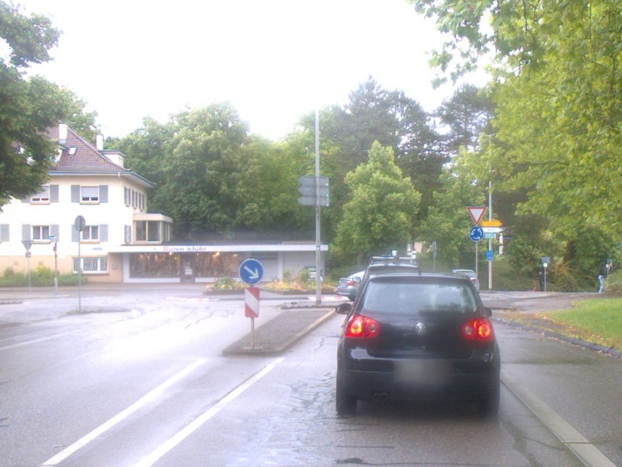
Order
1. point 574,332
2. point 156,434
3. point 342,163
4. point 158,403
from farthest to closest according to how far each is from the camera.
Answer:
1. point 342,163
2. point 574,332
3. point 158,403
4. point 156,434

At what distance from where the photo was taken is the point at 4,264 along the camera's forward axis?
81511 mm

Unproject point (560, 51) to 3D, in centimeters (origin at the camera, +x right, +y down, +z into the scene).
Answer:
(403, -280, 1491)

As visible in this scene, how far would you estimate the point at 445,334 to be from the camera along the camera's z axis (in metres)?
9.11

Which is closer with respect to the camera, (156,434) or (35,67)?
(156,434)

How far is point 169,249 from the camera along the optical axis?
80.2 m

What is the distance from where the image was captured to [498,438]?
850 cm

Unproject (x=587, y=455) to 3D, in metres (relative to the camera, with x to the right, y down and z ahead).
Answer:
(2.27, 1.74, 7.48)

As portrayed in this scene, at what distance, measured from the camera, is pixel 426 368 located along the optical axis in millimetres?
9093

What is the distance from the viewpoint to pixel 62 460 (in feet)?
24.3

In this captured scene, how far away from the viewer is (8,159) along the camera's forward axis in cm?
2733

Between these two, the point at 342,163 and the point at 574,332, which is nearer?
the point at 574,332

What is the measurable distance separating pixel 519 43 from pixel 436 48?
118 centimetres

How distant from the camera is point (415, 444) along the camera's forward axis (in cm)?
817

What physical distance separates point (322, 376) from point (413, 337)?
4154 mm

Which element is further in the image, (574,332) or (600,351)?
(574,332)

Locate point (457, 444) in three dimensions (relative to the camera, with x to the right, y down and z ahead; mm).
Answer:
(1303, 1793, 8239)

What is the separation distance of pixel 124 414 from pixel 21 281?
72.3 metres

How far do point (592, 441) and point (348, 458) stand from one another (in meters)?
2.34

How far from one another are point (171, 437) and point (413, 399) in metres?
2.32

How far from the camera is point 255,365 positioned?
566 inches

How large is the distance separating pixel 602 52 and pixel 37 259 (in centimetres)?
7296

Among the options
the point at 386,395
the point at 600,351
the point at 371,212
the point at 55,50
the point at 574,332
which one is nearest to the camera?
the point at 386,395
